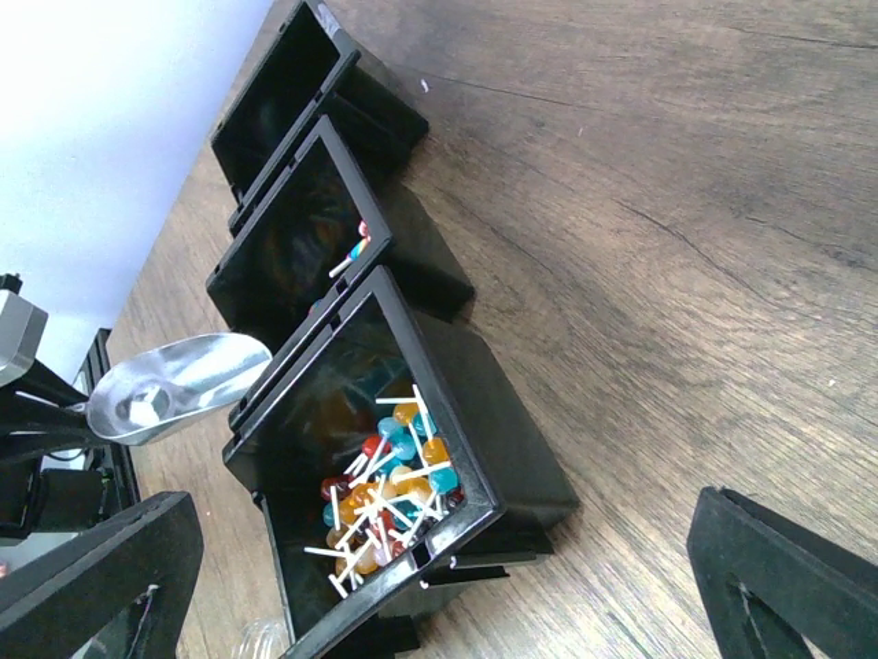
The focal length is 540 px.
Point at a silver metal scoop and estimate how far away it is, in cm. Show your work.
Pixel: (162, 390)
Edge pixels: (89, 425), (261, 344)
Size in the image = √((261 - 89)² + (425 - 344)²) = 190 px
Real size ≈ 11.5 cm
Distance from the camera = focal length × real size / size in the image = 540 × 11.5 / 190 = 32.7 cm
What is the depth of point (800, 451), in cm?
18.0
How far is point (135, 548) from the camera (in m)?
0.076
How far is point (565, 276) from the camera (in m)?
0.262
